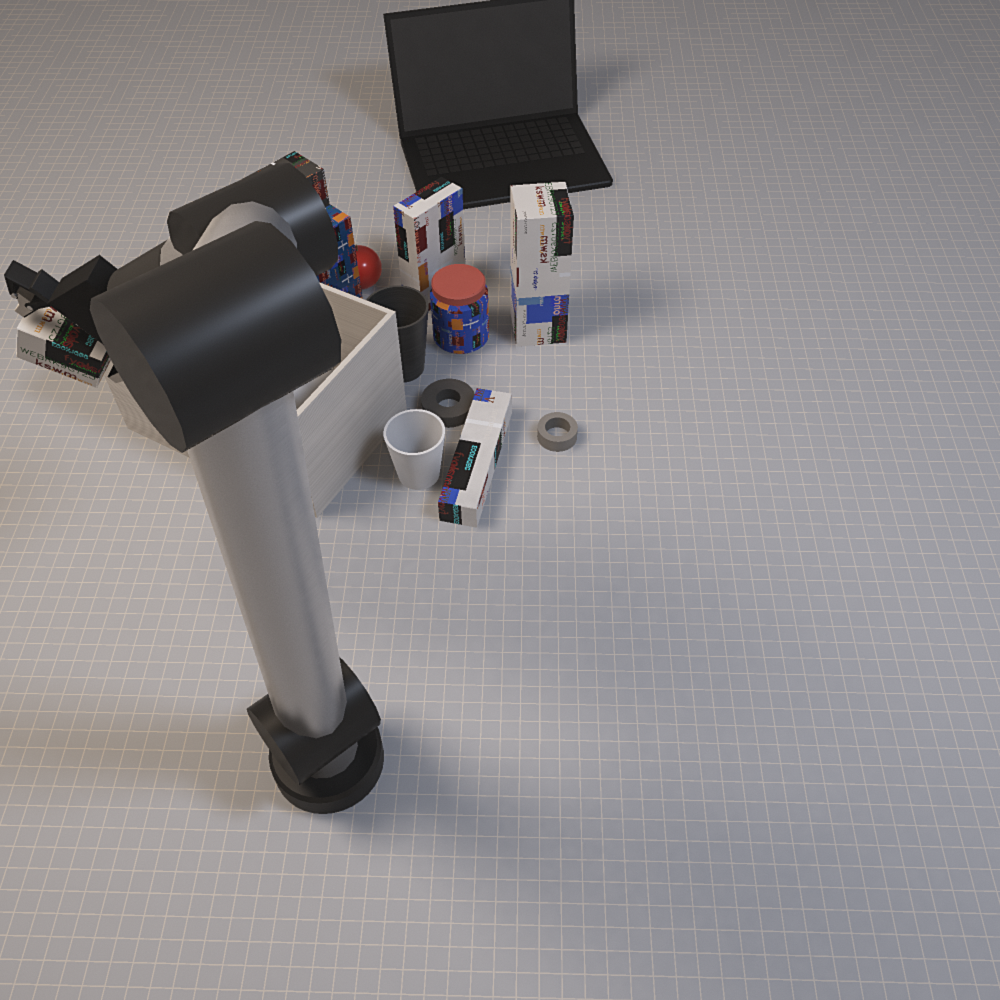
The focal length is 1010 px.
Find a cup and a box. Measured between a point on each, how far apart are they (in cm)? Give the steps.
Cup: pixel (416, 439), depth ≈ 123.8 cm
Box: pixel (475, 458), depth ≈ 121.4 cm
Gap in the image plane ≈ 7.7 cm
Depth gap = 123.8 - 121.4 = 2.4 cm
Total distance = √(gap in the image plane² + depth gap²) = √(7.7² + 2.4²) = 8.1 cm
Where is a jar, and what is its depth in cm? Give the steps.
Position in the image: (459, 308)
Edges: (457, 264), (461, 353)
Apparent size = √((461 - 457)² + (353 - 264)²) = 89 px
Physical size ≈ 11.7 cm
Depth = focal length · physical size / apparent size = 1010 · 11.7 / 89 = 132.8 cm
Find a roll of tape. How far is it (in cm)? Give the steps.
Position in the image: (557, 423)
Edges: (537, 432), (576, 432)
Apparent size = 576 - 537 = 39 px
Physical size ≈ 4.9 cm
Depth = focal length · physical size / apparent size = 1010 · 4.9 / 39 = 126.9 cm
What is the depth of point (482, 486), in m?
1.19
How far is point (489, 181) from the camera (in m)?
1.61
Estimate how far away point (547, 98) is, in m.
1.71
